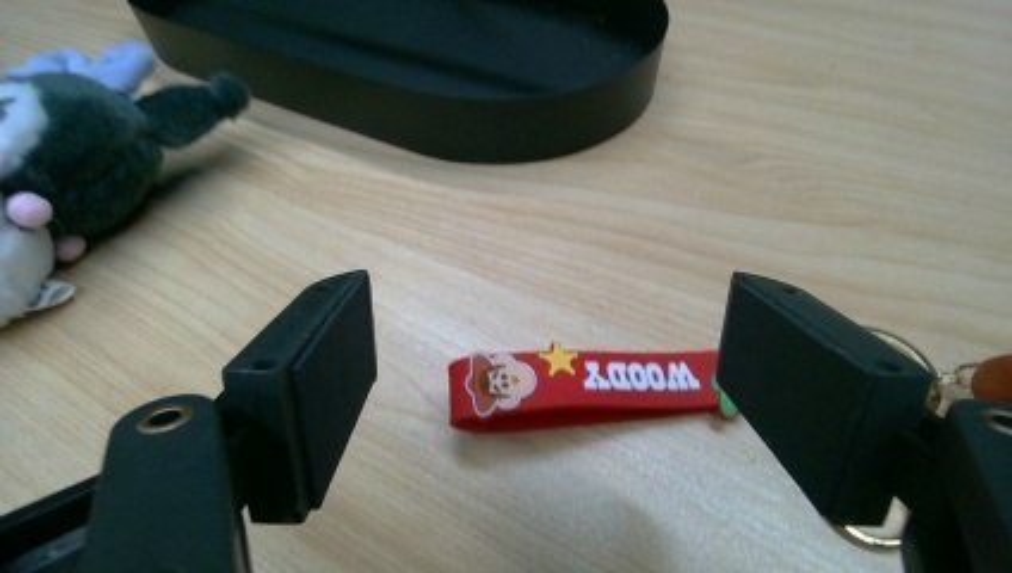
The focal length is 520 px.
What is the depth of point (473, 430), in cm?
13.8
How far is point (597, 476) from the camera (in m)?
0.130
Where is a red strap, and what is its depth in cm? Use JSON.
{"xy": [578, 385], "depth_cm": 13.2}
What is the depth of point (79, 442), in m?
0.138
